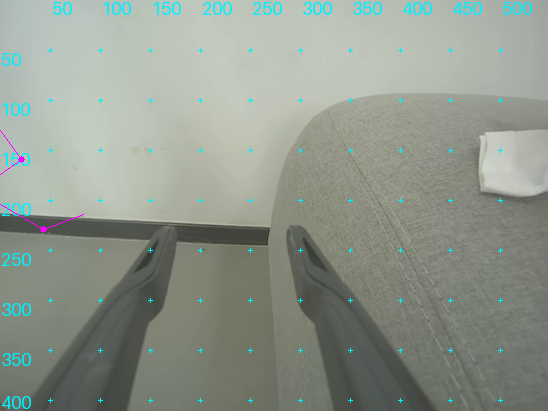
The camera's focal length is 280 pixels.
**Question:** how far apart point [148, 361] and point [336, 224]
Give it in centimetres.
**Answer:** Around 36.8 cm

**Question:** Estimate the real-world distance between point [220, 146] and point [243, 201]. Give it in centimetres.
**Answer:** Around 11.6 cm

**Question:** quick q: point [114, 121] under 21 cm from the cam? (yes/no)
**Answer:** No

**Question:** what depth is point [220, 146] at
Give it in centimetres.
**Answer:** Around 45.9 cm

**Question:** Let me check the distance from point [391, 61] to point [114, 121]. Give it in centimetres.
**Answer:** Around 41.1 cm

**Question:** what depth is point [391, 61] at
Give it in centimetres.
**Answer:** Around 39.6 cm

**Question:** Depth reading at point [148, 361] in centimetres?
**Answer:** Around 38.5 cm

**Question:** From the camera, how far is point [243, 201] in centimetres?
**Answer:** Around 52.6 cm

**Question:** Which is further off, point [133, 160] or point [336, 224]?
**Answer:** Point [133, 160]

